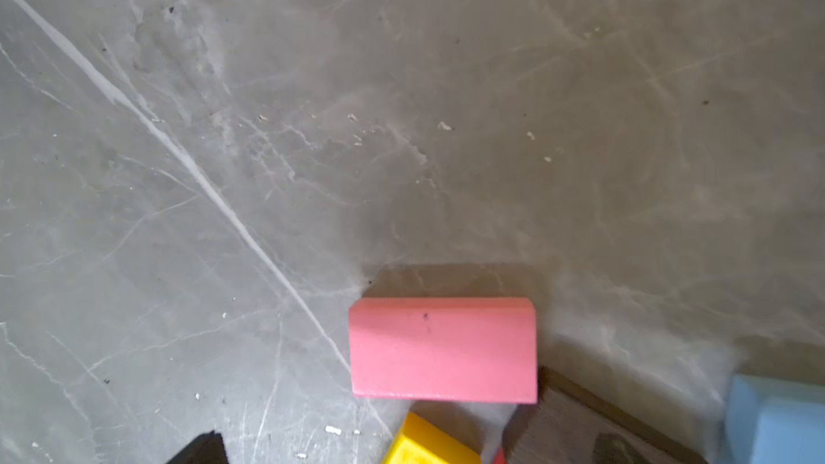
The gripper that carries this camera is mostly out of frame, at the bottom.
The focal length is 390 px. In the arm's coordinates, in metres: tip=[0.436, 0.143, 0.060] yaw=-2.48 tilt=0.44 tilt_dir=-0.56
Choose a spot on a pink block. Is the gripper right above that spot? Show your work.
Pink block: at (444, 351)
Spot straight below the gripper: (419, 390)
Gap right in the image ~ 0.008 m
Gap up in the image ~ 0.012 m
Image right, in the arm's axes = (cos(yaw), sin(yaw)) = (cos(-2.48), sin(-2.48)) = (-0.789, -0.614)
Image up, in the arm's axes = (-sin(yaw), cos(yaw)) = (0.614, -0.789)
Move = gap right * image right + gap up * image up = 0.008 * (-0.789, -0.614) + 0.012 * (0.614, -0.789) = (0.001, -0.014) m
Target = tip + move = (0.436, 0.143) + (0.001, -0.014) = (0.437, 0.129) m
Length of the move = sqrt(0.001**2 + (-0.014)**2) = 0.014 m
Lined up (within 0.02 m)? 0.014 < 0.02, so yes
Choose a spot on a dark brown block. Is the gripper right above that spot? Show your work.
Dark brown block: at (553, 443)
Spot straight below the gripper: (419, 390)
Gap right in the image ~ 0.044 m
Gap up in the image ~ -0.014 m
Image right, in the arm's axes = (cos(yaw), sin(yaw)) = (cos(-2.48), sin(-2.48)) = (-0.789, -0.614)
Image up, in the arm's axes = (-sin(yaw), cos(yaw)) = (0.614, -0.789)
Move = gap right * image right + gap up * image up = 0.044 * (-0.789, -0.614) + (-0.014) * (0.614, -0.789) = (-0.043, -0.016) m
Target = tip + move = (0.436, 0.143) + (-0.043, -0.016) = (0.393, 0.127) m
Length of the move = sqrt((-0.043)**2 + (-0.016)**2) = 0.046 m
Lined up (within 0.02 m)? 0.046 >= 0.02, so no
